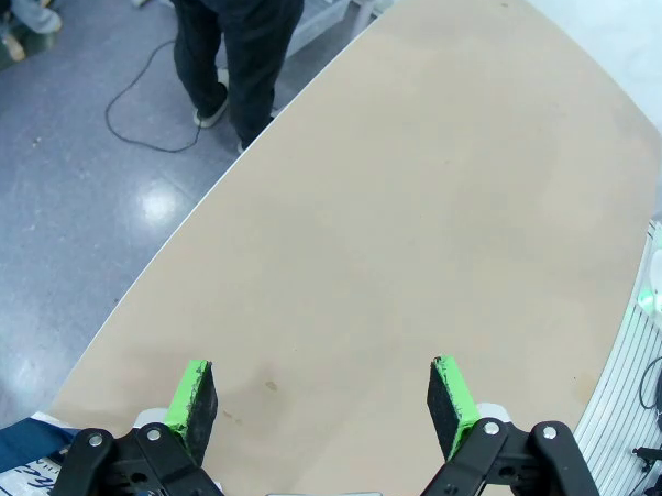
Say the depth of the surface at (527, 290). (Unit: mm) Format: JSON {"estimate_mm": 481}
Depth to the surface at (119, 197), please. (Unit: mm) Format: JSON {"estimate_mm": 1263}
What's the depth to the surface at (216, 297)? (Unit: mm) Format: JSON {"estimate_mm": 411}
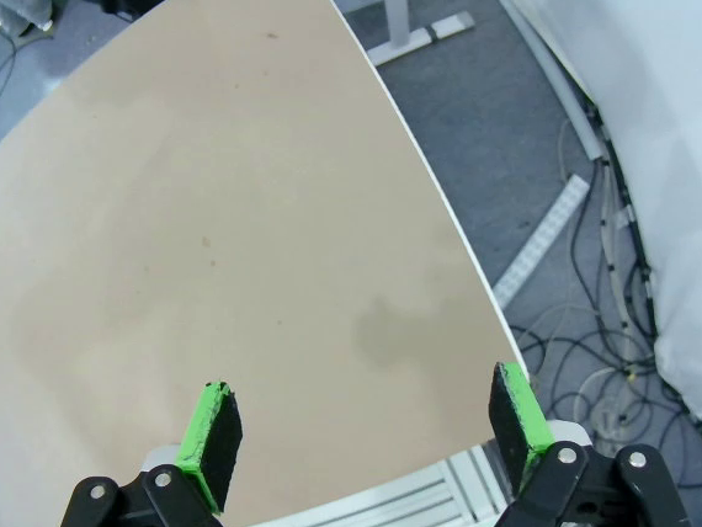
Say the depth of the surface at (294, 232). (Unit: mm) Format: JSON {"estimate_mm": 419}
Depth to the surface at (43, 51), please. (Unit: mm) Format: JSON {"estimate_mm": 1533}
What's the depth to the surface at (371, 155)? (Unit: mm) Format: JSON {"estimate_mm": 411}
